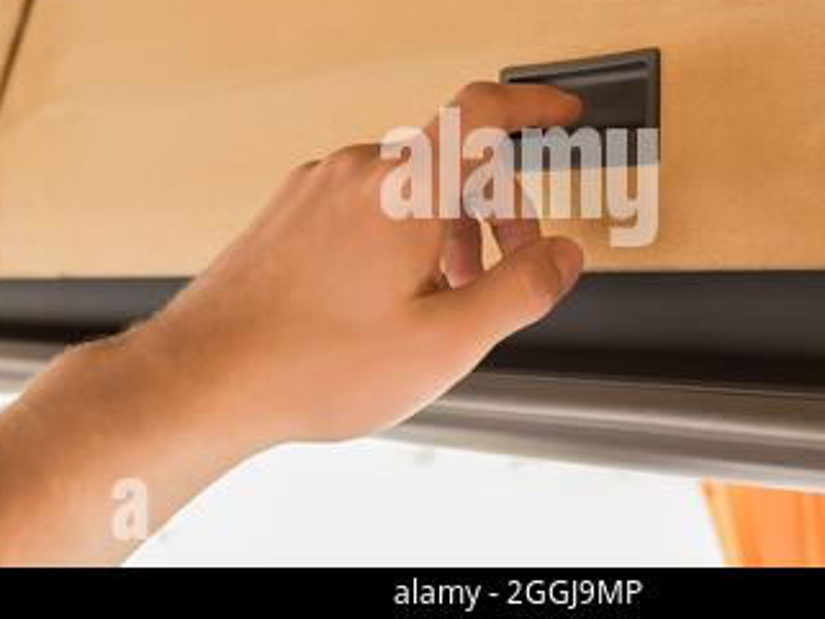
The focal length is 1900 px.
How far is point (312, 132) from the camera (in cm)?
95.9
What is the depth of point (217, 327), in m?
0.721
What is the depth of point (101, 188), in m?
1.103
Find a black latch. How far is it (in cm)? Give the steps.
Pixel: (605, 98)
Edge pixels: (499, 78), (659, 109)
Size in the image = sqrt((659 - 499)**2 + (109 - 78)**2) = 163 px
Physical size ~ 7.0 cm
Distance = focal length * physical size / size in the image = 1900 * 7.0 / 163 = 81.6 cm
